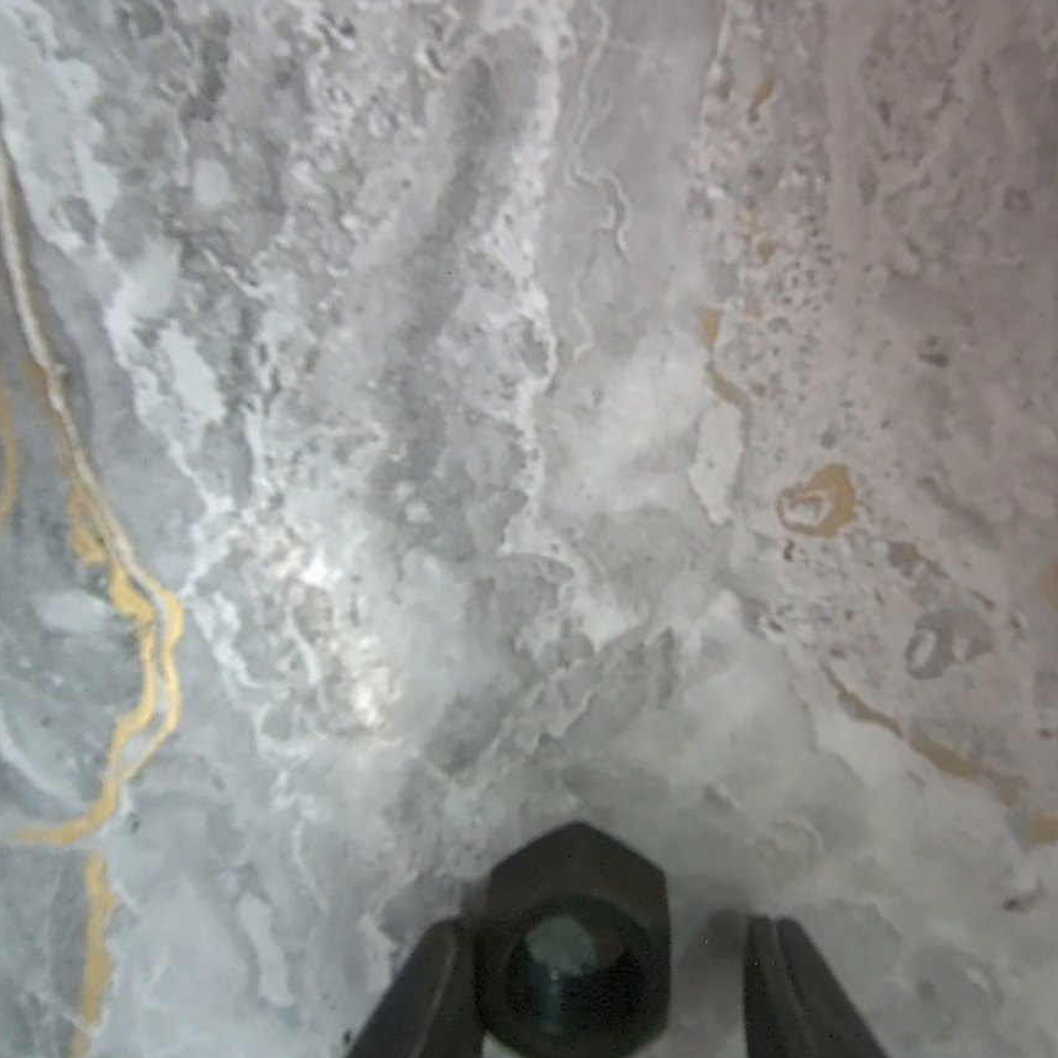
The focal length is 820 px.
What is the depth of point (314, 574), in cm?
9.1
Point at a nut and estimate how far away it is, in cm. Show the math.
Position in the image: (574, 899)
Opposite edges: (477, 948), (670, 948)
Apparent span = 670 - 477 = 193 px
Actual span ≈ 2.1 cm
Distance = focal length * actual span / apparent span = 820 * 2.1 / 193 = 8.9 cm
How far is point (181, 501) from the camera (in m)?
0.090
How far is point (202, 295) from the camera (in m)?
0.088
